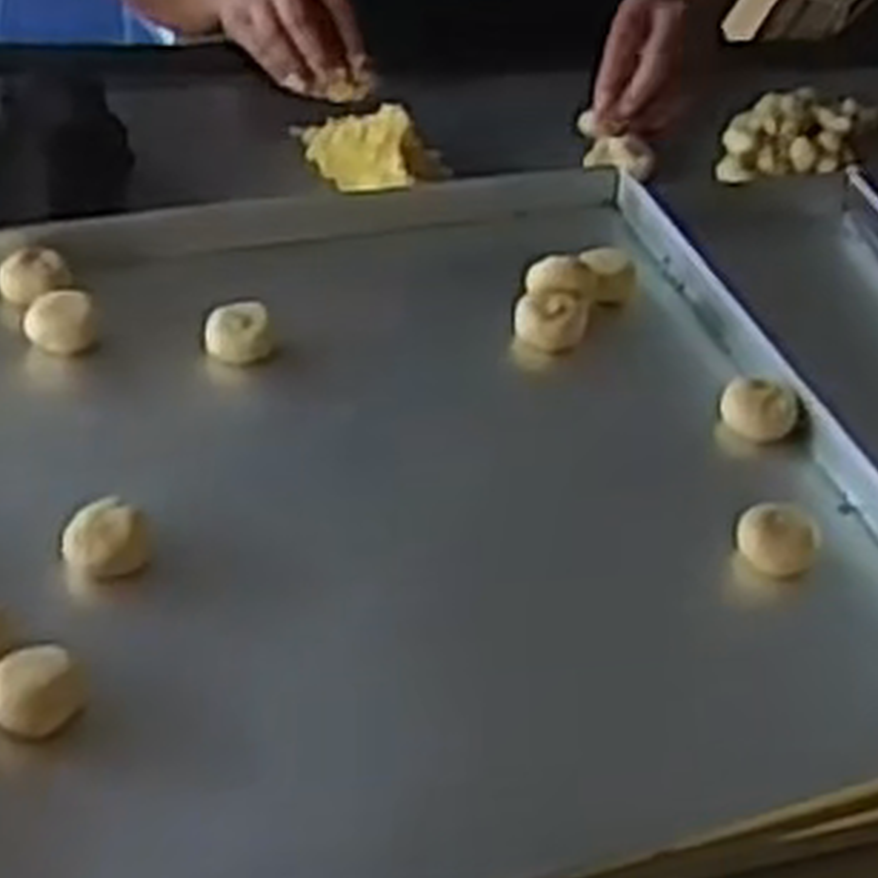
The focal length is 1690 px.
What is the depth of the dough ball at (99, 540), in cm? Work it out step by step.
Endpoints: (60, 540), (151, 540)
Actual size ≈ 4.2 cm
Apparent size = 151 - 60 = 91 px
Distance from the camera = focal length * actual size / apparent size = 1690 * 4.2 / 91 = 78.0 cm
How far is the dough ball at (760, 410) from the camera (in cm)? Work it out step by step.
Endpoints: (718, 410), (801, 410)
Actual size ≈ 4.6 cm
Apparent size = 801 - 718 = 83 px
Distance from the camera = focal length * actual size / apparent size = 1690 * 4.6 / 83 = 93.7 cm
